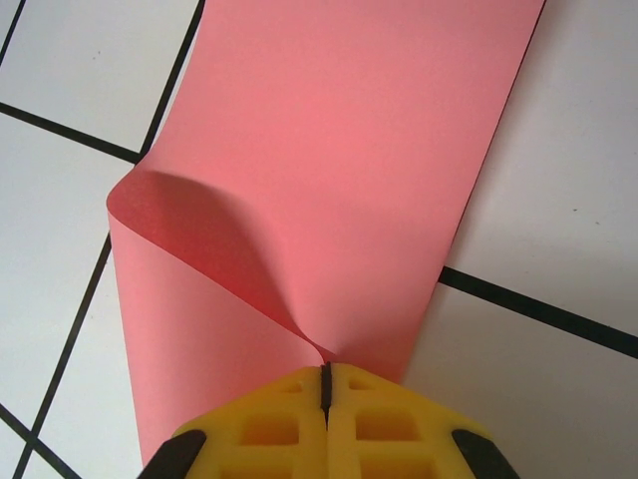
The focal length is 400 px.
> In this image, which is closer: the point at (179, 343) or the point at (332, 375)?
the point at (332, 375)
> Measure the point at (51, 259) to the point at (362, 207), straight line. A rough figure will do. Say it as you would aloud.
one hundred fifteen millimetres
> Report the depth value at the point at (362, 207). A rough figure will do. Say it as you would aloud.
ninety-nine millimetres
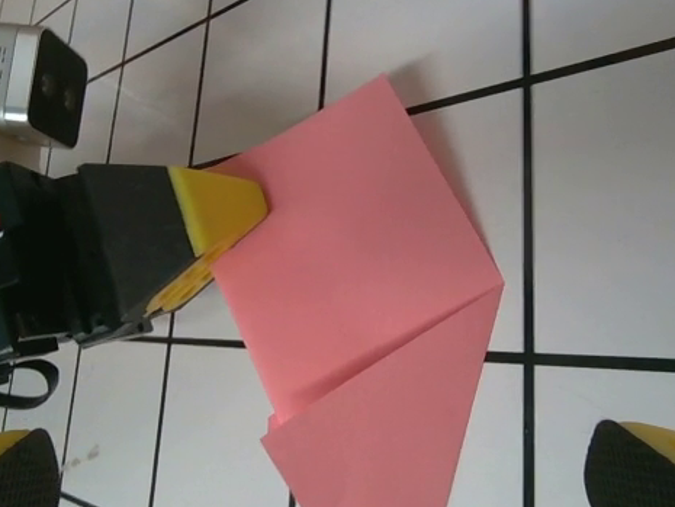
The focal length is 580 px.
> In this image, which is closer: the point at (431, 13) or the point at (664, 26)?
the point at (664, 26)
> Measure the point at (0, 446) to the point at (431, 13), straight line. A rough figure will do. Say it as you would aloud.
two hundred twenty-nine millimetres
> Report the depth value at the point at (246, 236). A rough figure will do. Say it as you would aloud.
two hundred thirty-three millimetres
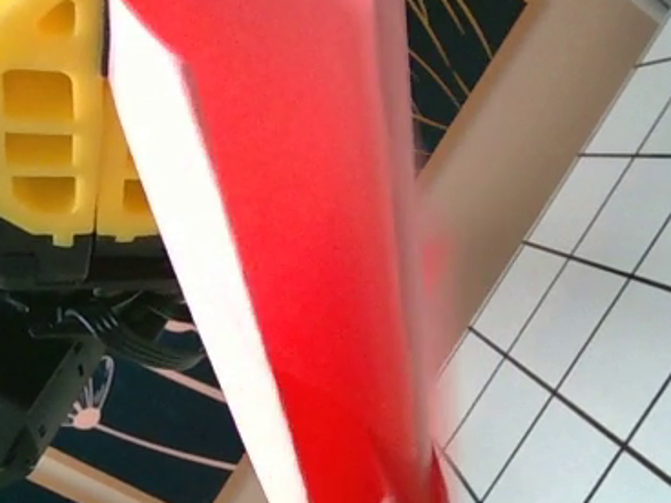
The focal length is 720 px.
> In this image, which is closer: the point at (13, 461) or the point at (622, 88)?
the point at (13, 461)
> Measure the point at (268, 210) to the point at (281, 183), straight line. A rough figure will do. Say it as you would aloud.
three millimetres
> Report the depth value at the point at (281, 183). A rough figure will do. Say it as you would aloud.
sixty-five millimetres
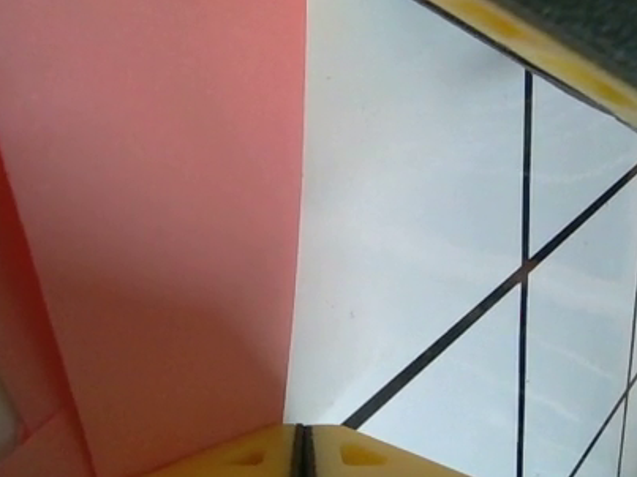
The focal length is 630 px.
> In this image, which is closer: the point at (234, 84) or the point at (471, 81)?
the point at (234, 84)
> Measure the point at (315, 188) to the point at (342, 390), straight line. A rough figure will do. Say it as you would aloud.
thirty-seven millimetres
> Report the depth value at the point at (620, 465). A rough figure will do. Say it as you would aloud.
two hundred eighty-two millimetres
